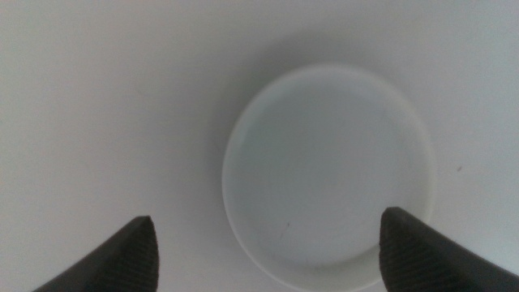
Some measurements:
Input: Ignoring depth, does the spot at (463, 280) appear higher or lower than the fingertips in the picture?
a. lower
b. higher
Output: a. lower
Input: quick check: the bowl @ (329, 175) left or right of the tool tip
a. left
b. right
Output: b. right
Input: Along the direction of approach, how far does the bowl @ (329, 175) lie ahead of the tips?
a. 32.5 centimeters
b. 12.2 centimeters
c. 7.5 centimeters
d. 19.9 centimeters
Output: d. 19.9 centimeters
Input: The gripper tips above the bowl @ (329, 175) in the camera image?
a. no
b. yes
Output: a. no
